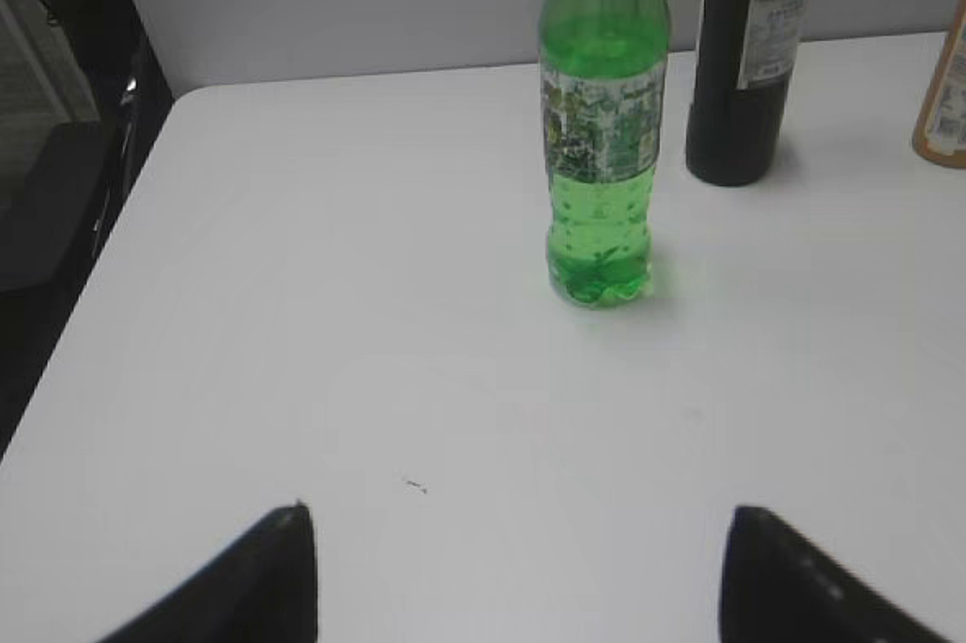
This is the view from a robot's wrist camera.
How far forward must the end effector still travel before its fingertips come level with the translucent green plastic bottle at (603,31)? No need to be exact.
Approximately 28 cm
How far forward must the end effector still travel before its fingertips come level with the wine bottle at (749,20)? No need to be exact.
Approximately 39 cm
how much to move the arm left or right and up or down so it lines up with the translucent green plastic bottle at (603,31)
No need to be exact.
Right by 4 cm, up by 8 cm
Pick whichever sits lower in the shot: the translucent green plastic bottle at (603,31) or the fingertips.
The fingertips
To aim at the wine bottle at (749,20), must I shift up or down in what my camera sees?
Up
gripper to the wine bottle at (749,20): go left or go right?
Right
